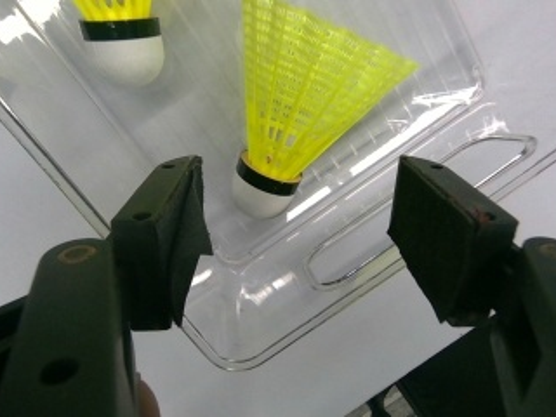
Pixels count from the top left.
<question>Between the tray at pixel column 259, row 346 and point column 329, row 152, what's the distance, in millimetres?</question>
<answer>The distance is about 105 mm.</answer>
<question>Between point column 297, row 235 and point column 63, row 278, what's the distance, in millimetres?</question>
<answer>The distance is about 125 mm.</answer>
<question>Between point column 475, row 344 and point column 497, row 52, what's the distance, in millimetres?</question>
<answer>The distance is about 230 mm.</answer>
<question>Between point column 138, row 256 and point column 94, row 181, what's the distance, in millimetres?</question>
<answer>The distance is about 103 mm.</answer>
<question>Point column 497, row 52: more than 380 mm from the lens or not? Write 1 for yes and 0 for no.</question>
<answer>0</answer>
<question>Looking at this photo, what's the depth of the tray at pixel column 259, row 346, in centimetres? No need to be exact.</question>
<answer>It's roughly 19 cm from the lens.</answer>
